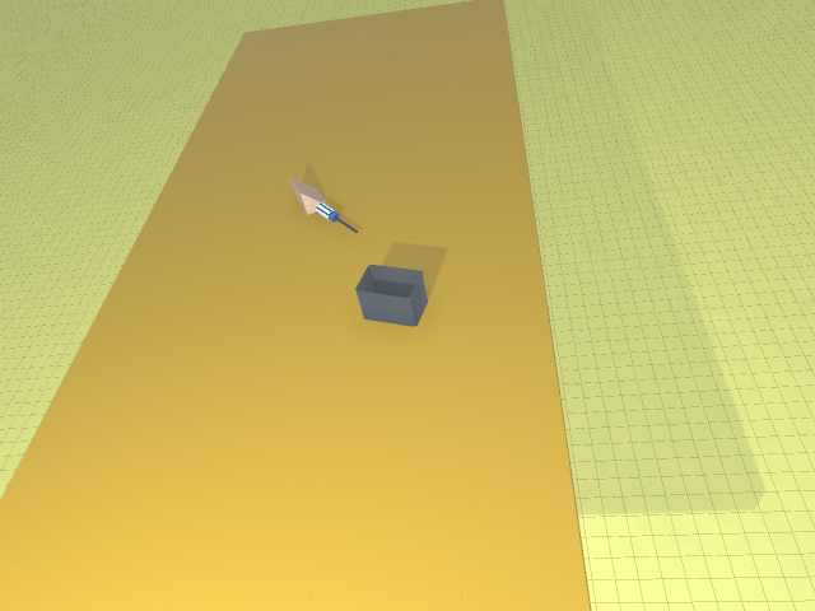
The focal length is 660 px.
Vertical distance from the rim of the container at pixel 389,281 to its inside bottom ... 6.1 centimeters
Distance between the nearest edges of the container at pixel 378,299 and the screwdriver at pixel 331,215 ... 16.3 centimeters
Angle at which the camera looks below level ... 44 degrees
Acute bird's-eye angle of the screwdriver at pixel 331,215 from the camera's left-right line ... 49 degrees
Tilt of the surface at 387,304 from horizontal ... 90 degrees
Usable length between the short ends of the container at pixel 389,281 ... 9.0 centimeters
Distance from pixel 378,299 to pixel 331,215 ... 30.2 centimeters
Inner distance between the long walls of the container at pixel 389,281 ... 5.9 centimeters
